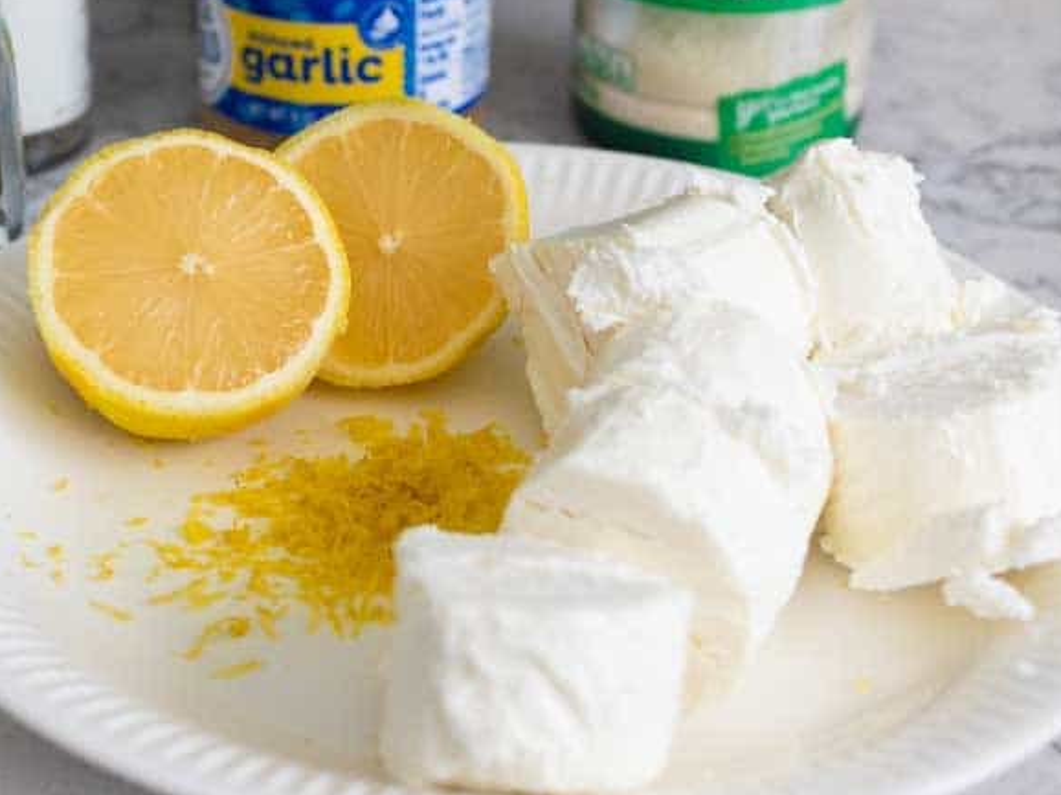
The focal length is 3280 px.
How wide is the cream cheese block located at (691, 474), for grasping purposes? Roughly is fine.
54 mm
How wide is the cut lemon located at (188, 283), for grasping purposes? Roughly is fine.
62 mm
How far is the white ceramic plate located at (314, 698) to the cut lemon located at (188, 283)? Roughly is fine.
97 mm
